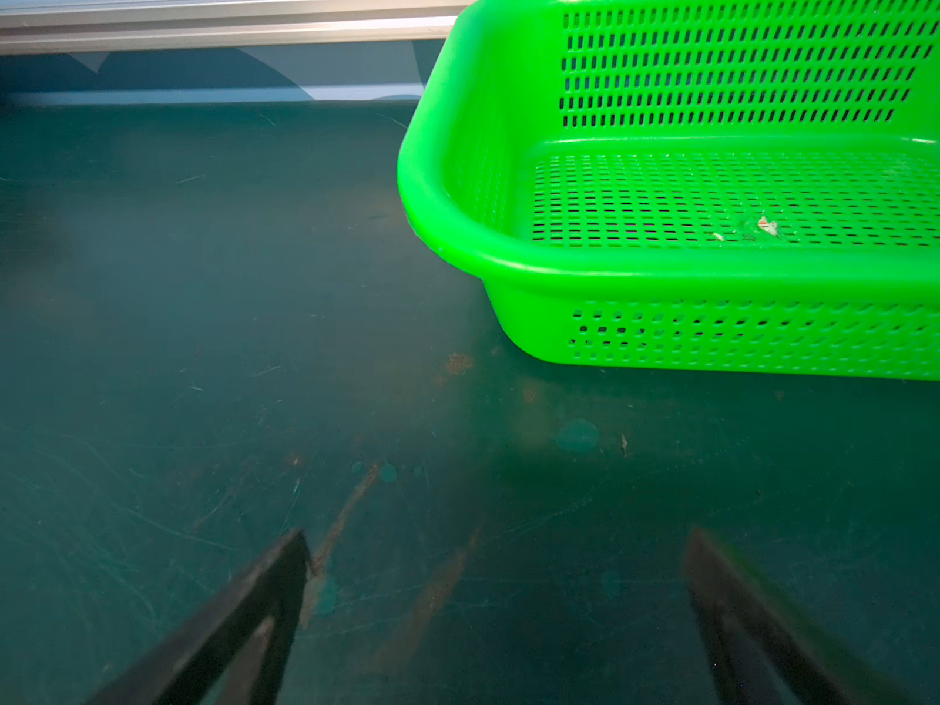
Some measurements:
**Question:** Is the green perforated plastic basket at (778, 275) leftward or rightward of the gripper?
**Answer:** right

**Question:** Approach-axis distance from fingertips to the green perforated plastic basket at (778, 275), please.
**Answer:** around 4.1 cm

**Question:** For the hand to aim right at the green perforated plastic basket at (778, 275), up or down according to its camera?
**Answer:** up

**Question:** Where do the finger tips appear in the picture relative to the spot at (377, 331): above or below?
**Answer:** below

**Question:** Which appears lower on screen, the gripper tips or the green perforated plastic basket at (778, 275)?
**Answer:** the gripper tips

